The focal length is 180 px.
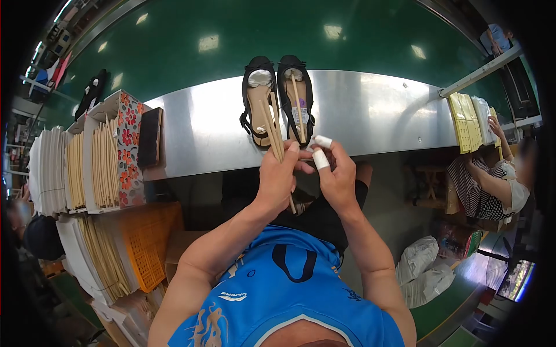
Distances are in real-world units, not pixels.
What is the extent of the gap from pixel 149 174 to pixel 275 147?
37.2 centimetres

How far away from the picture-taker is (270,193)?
0.295 metres

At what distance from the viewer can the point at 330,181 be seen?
0.311 m

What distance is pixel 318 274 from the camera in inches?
12.83

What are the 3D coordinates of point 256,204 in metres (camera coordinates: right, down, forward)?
(-0.034, 0.059, 0.307)

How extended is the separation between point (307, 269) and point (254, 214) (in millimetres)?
173

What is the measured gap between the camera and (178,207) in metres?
1.120

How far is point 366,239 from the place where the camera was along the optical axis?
312mm

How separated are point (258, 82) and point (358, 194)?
0.527 m

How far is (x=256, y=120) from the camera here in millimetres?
387

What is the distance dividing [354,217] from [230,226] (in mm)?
233

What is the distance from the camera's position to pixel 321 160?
1.060 feet

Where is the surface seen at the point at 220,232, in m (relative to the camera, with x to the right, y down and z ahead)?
(-0.103, 0.114, 0.307)

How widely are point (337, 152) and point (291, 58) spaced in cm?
27.2

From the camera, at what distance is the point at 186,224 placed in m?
1.186

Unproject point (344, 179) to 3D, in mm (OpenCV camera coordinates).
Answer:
(121, 16, 300)

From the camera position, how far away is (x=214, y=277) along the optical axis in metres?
0.316
